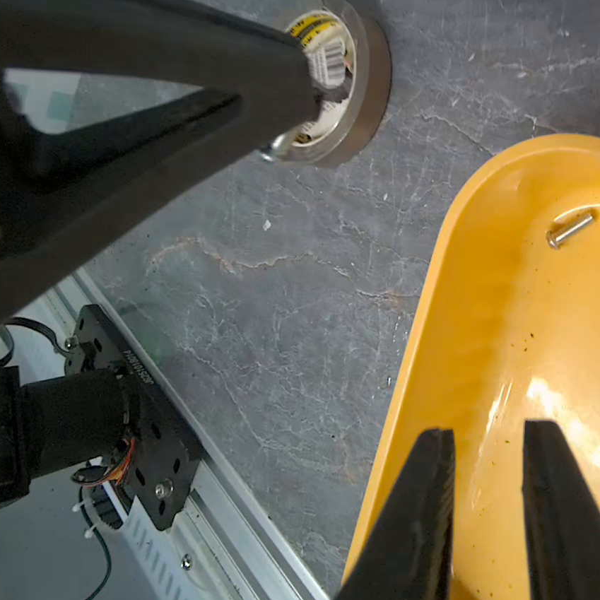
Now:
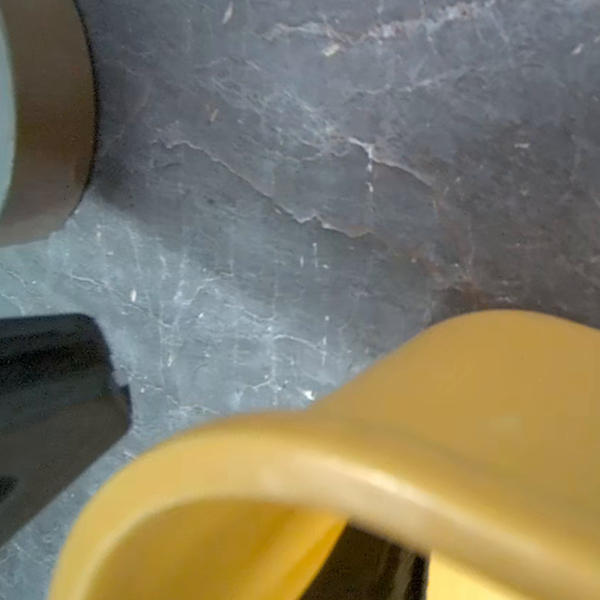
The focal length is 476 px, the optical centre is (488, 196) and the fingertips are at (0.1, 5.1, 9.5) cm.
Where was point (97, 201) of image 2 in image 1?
[374, 147]
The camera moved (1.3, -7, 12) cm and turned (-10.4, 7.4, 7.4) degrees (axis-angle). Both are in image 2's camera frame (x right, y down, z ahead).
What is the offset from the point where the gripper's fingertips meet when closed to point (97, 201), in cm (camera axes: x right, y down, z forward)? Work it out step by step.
Same point in image 1: (374, 147)
Lens distortion: small
With the camera's turn undone = (374, 147) rotated by (10.4, -7.4, -7.4) degrees = (290, 74)
Shift in x = 290 - 97 = 193 px
Pixels from centre = 290 - 488 = -198 px
Depth = (focal length * move right - pixels from centre * move ahead) / shift = (476 * 1.3 - (-198) * 12) / 193 = (618.8 - (-2376)) / 193 = 2994.8 / 193 = 15.5 cm
Right of the camera = (x - centre x) * depth / focal length = (97 - 488) * 15.5 / 476 = -12.7 cm
Down from the camera = (y - centre y) * depth / focal length = (201 - 196) * 15.5 / 476 = 0.2 cm
Offset = (right, down, depth) - fingertips = (-12.7, 0.2, 15.5) - (0.1, 5.1, 9.5) = (-12.8, -4.9, 6.0) cm
Between the fingers? no
